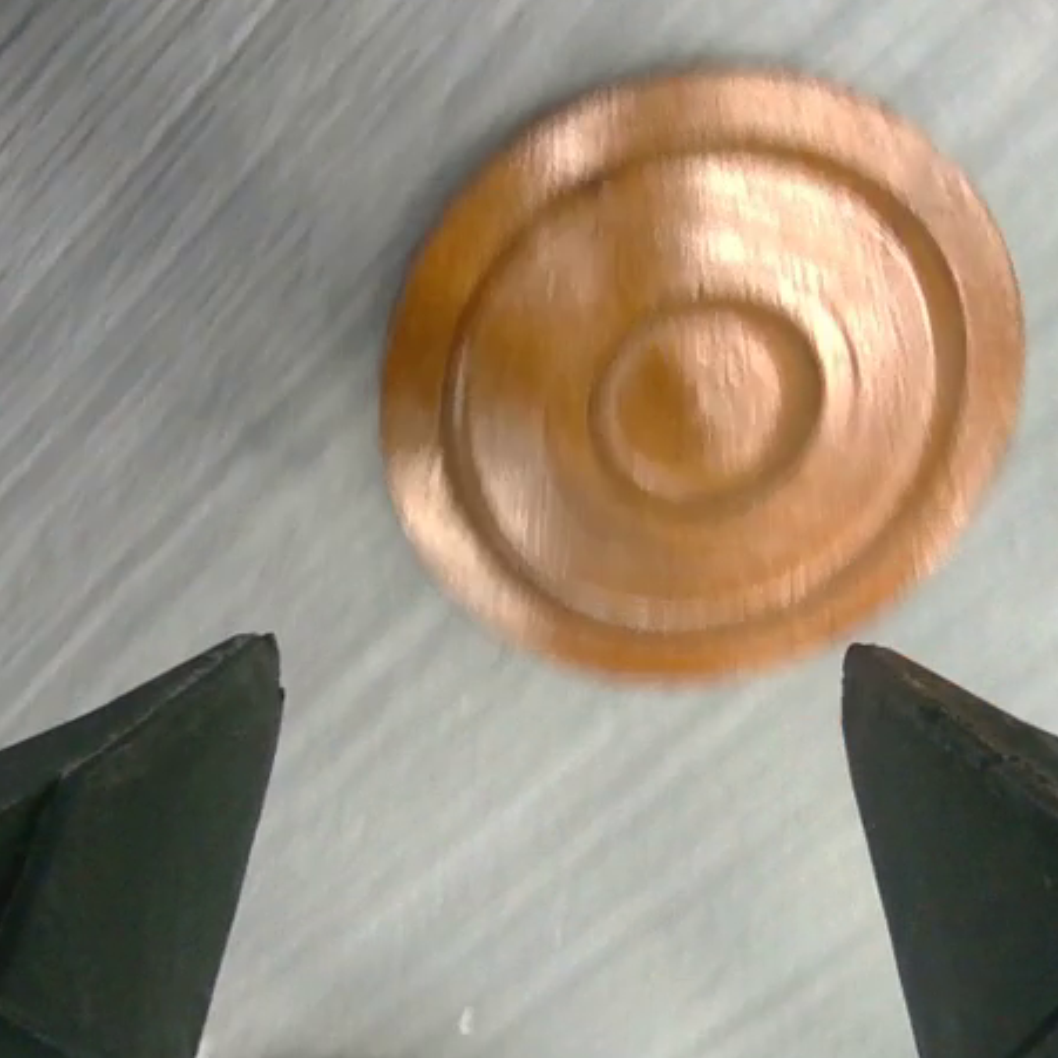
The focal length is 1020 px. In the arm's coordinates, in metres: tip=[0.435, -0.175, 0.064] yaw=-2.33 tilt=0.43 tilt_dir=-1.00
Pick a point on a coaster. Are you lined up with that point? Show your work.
Coaster: at (702, 369)
Going straight down, the gripper lands at: (537, 547)
Gap right in the picture: about 0.028 m
Gap up in the picture: about 0.032 m
Picture right, in the arm's axes = (cos(yaw), sin(yaw)) = (cos(-2.33), sin(-2.33)) = (-0.688, -0.725)
Picture up, in the arm's axes = (-sin(yaw), cos(yaw)) = (0.725, -0.688)
Move = gap right * picture right + gap up * picture up = 0.028 * (-0.688, -0.725) + 0.032 * (0.725, -0.688) = (0.004, -0.042) m
Target = tip + move = (0.435, -0.175) + (0.004, -0.042) = (0.439, -0.217) m
Length of the move = sqrt(0.004^2 + (-0.042)^2) = 0.042 m
Lined up (within 0.02 m)? 0.042 >= 0.02, so no
